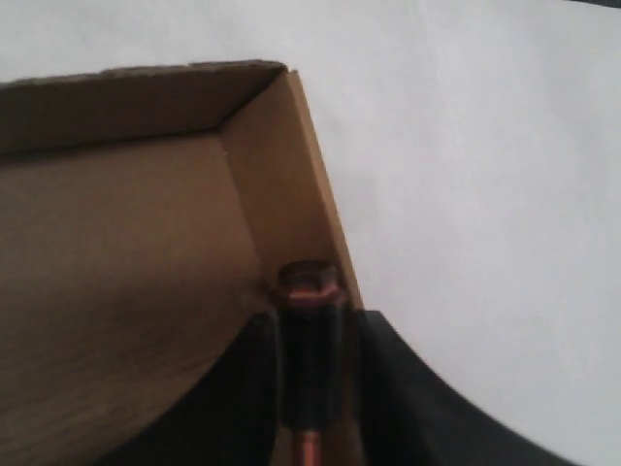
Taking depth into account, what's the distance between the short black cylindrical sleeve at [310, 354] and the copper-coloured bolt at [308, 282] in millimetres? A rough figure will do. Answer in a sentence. The 3D distance between the short black cylindrical sleeve at [310, 354] and the copper-coloured bolt at [308, 282] comes to 15 mm.
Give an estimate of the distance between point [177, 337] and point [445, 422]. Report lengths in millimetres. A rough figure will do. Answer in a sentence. Measured point to point, point [177, 337] and point [445, 422] are 111 mm apart.
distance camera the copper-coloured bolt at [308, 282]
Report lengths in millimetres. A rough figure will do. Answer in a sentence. The copper-coloured bolt at [308, 282] lies at roughly 105 mm from the camera.
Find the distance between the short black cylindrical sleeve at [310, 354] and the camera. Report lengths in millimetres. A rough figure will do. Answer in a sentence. Relative to the camera, the short black cylindrical sleeve at [310, 354] sits at a depth of 102 mm.
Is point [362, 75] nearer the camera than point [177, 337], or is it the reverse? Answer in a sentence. Weighing point [362, 75] against point [177, 337] for camera distance, the nearer is point [177, 337].
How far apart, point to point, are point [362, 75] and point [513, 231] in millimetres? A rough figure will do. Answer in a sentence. Point [362, 75] and point [513, 231] are 114 mm apart.
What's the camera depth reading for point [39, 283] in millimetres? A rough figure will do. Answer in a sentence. Measured from the camera, point [39, 283] is 142 mm away.
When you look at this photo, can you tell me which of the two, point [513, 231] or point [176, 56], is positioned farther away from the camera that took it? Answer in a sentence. Between point [513, 231] and point [176, 56], the more distant from the lens is point [513, 231].
